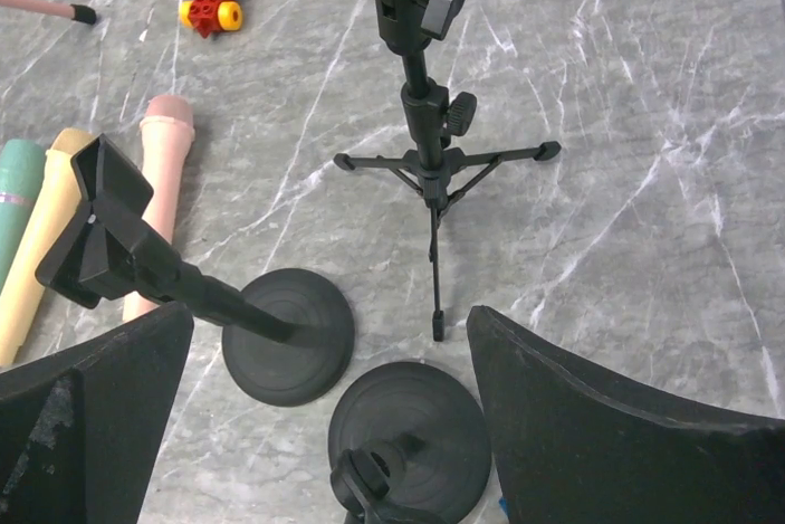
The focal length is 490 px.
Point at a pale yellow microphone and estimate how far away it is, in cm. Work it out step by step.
Position in the image: (58, 200)
Endpoints: (0, 365), (78, 130)
Span in the image = √((78 − 0)² + (365 − 130)²) = 248 px
Real span ≈ 23.2 cm
Distance from the camera = focal length × real span ÷ span in the image = 490 × 23.2 ÷ 248 = 45.8 cm
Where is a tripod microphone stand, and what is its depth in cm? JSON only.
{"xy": [288, 339], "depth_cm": 37.6}
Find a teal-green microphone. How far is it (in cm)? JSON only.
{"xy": [18, 169], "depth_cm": 48.1}
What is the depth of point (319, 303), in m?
0.381
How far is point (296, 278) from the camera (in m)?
0.394
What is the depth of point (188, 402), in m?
0.401
